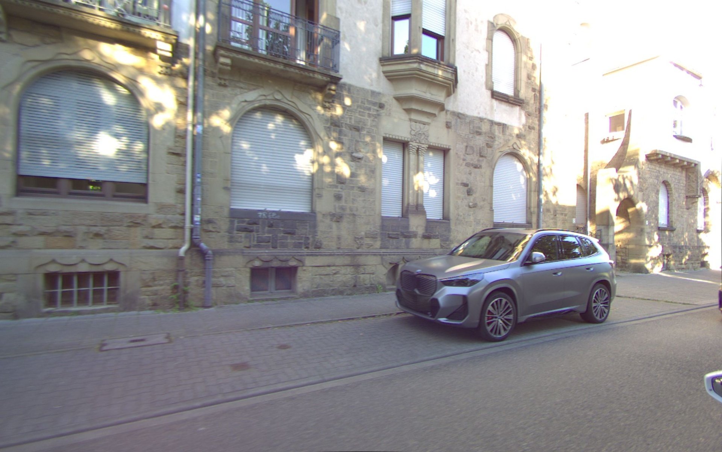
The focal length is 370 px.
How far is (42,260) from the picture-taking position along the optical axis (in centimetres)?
575

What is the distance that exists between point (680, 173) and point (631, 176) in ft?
15.9

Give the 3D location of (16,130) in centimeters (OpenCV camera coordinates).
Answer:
(-545, -149, 581)

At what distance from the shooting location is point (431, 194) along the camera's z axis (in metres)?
10.2

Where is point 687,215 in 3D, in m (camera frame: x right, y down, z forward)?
(15.97, -0.62, 18.26)

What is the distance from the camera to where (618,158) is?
1652 centimetres

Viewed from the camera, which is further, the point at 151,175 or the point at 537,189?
the point at 537,189

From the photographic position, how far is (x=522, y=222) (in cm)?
1187

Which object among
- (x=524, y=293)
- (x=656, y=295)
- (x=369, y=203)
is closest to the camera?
(x=524, y=293)

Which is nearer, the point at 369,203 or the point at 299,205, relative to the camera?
the point at 299,205

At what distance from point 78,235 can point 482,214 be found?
372 inches

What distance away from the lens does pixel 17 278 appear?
558 centimetres

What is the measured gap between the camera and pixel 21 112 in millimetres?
5846

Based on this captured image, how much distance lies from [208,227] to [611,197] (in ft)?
48.6

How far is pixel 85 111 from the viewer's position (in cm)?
627

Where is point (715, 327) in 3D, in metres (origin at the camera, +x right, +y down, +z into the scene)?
(6.02, 1.63, 6.34)

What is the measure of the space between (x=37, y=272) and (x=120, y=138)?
2426mm

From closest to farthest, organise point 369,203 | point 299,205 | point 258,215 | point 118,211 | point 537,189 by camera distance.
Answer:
point 118,211 → point 258,215 → point 299,205 → point 369,203 → point 537,189

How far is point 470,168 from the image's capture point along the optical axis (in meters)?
10.6

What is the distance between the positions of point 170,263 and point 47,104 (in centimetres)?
312

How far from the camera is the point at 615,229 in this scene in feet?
54.3

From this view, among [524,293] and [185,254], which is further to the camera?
[185,254]

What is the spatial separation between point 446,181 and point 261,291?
566 centimetres
